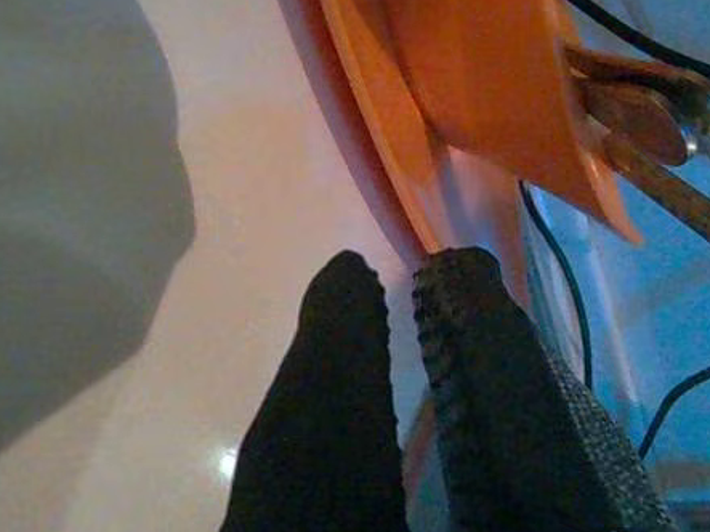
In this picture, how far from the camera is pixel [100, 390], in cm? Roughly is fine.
That's 9 cm.
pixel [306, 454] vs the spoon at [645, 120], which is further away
Farther: the spoon at [645, 120]
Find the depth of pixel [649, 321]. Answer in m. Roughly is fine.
Roughly 0.45 m from the viewpoint.
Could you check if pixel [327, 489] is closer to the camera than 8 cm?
yes
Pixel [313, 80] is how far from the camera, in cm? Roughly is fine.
Roughly 15 cm.
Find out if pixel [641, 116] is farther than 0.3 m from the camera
no
